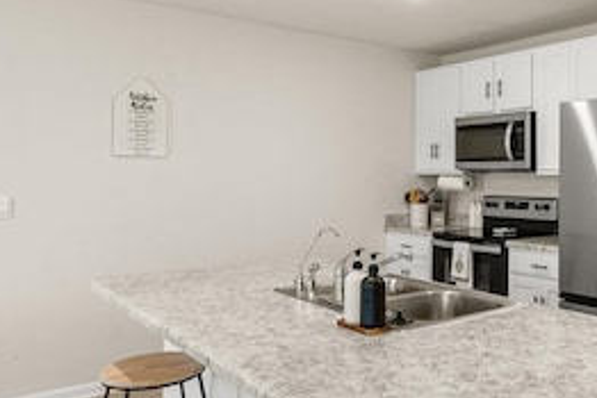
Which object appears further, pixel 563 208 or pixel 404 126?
pixel 404 126

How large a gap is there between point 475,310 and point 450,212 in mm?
3095

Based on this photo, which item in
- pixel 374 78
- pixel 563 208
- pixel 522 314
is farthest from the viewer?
pixel 374 78

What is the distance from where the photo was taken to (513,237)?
13.2 feet

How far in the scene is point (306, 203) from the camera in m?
4.77

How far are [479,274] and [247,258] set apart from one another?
160 cm

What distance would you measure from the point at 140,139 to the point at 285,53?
45.8 inches

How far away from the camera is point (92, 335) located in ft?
13.7

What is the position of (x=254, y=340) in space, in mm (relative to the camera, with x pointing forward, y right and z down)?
(1802, -99, 379)

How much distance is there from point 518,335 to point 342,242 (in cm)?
325

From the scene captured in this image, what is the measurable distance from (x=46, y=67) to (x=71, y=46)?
0.59 feet

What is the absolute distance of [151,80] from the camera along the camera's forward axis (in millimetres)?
4235

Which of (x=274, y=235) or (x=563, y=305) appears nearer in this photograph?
(x=563, y=305)

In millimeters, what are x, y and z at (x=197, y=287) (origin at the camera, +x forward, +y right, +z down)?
(2625, -355, 339)

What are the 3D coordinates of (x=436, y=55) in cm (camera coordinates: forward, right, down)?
(530, 120, -124)

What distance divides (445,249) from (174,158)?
190 centimetres

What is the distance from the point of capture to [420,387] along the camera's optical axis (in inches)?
52.3

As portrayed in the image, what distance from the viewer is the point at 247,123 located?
14.9 ft

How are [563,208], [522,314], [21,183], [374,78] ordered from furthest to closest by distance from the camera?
[374,78]
[21,183]
[563,208]
[522,314]

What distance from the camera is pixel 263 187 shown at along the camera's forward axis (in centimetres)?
461

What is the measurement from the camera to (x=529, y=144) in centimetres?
398

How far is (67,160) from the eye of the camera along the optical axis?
407 cm
